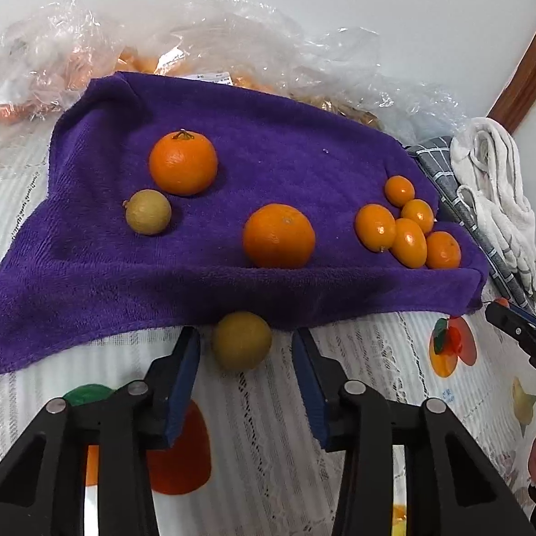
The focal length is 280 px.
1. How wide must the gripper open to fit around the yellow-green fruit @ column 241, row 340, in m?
0.025 m.
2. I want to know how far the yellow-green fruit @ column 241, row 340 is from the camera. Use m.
0.111 m.
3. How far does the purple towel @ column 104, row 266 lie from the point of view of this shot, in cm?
9.5 cm.
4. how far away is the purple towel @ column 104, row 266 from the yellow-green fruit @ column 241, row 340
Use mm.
62 mm.
